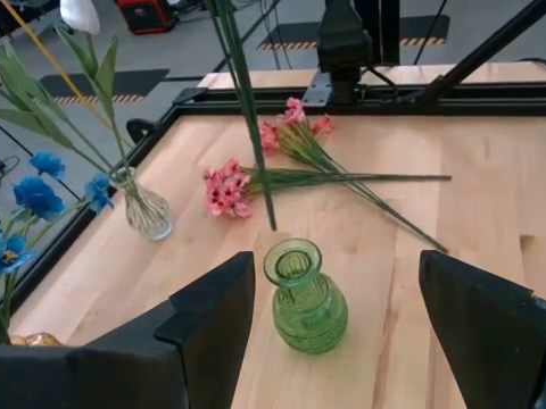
<question>To list the black frame rail at <446, 97> after the green vase at <309, 301> when naming things across the image from one edge to the other, which edge, right or left, do you begin at?</question>
<answer>Left.</answer>
<question>Which is horizontally closer to the left edge of the image, the green vase at <309, 301> or the black frame rail at <446, 97>?</question>
<answer>The green vase.</answer>
<question>Suppose the picture is drawn on a screen starting at its top row. Which shows up first, the green vase at <309, 301> or the black frame rail at <446, 97>?</question>
<answer>The black frame rail.</answer>
<question>If the black frame rail at <446, 97> were moved to exactly where the green vase at <309, 301> is, would it look bigger in the photo?</question>
<answer>Yes.</answer>
